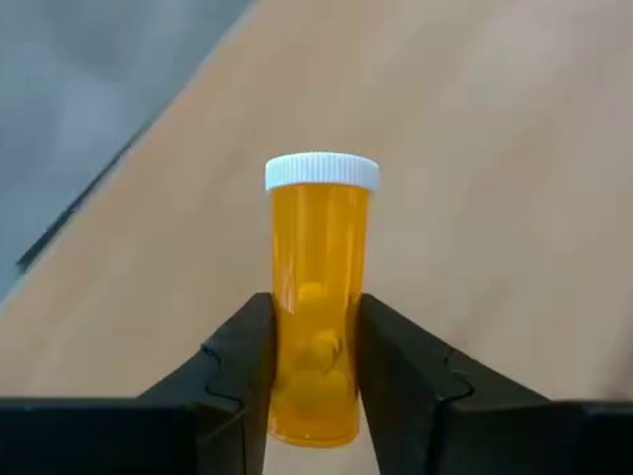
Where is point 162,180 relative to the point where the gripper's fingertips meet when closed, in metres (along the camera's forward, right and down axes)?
(0.080, -0.071, -0.046)

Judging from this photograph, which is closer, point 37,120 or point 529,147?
point 529,147

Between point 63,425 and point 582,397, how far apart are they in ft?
1.21

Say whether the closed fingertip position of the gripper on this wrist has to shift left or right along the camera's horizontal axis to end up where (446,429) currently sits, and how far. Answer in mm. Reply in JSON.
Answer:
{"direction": "right", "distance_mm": 17}

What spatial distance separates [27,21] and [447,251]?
1.32 meters

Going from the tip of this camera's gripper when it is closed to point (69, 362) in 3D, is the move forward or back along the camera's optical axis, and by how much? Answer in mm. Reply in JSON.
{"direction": "forward", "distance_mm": 62}

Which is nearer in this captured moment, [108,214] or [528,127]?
[108,214]

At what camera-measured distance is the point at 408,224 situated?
1.060 feet

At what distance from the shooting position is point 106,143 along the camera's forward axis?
1059 mm

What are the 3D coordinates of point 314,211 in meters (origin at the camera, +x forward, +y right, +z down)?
(0.094, -0.001, -0.006)

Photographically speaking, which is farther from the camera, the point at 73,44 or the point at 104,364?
the point at 73,44

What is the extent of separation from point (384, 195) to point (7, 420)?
0.30 m

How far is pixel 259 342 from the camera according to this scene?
7.6cm

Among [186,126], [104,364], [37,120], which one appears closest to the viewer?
[104,364]

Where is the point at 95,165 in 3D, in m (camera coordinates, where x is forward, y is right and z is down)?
(1.043, -0.563, -0.183)

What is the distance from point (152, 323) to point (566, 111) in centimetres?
35.5

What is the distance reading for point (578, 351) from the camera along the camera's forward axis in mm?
324

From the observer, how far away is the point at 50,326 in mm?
175

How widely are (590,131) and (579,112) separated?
0.056 ft

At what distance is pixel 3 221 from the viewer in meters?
0.99

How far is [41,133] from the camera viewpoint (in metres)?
1.04

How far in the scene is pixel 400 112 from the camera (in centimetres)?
33.8

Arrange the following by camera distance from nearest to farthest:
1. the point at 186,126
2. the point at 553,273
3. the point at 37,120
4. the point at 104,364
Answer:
the point at 104,364 → the point at 186,126 → the point at 553,273 → the point at 37,120

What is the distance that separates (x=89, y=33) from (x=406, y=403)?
1349mm

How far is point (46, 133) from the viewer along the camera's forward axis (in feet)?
3.42

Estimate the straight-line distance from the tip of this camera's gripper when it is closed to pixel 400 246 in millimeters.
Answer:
218

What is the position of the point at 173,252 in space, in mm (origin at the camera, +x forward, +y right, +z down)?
(185, -64, 7)
